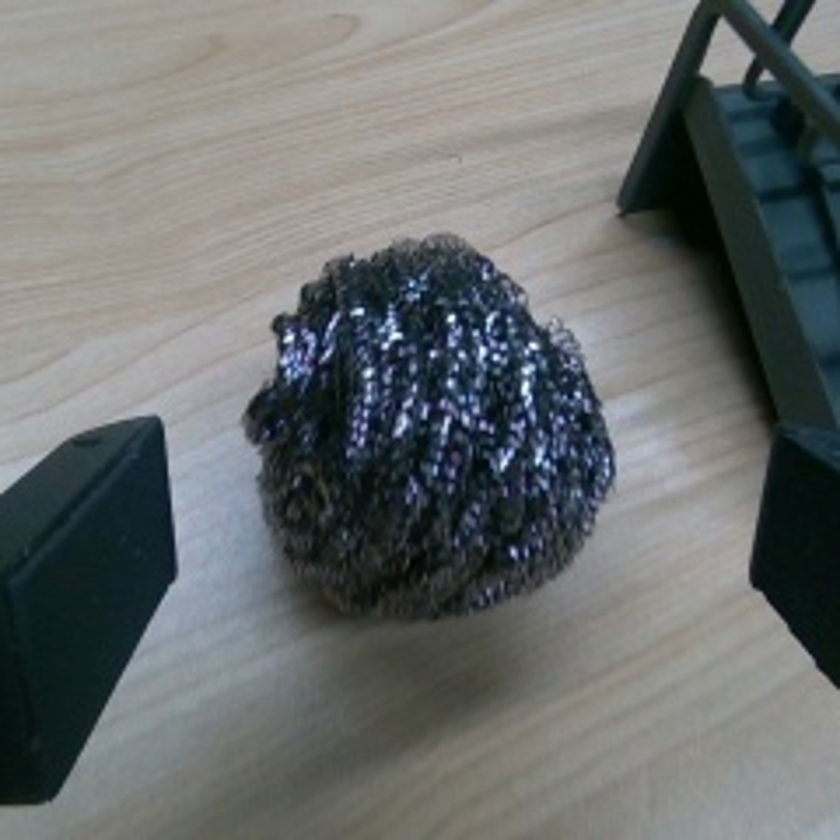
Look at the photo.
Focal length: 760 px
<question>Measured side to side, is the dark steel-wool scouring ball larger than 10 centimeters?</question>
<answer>No</answer>
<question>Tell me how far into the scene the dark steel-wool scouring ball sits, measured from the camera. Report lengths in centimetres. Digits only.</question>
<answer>10.1</answer>
